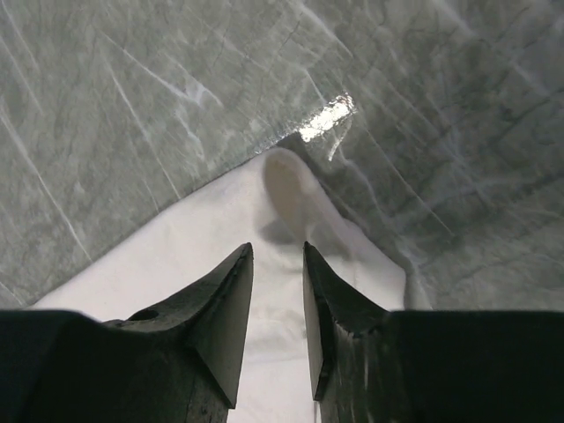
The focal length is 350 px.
(1) Question for the scene: gripper goes 4 cm ahead in its facing direction — is the cloth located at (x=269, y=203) still beyond it? Answer yes or no.
Solution: No
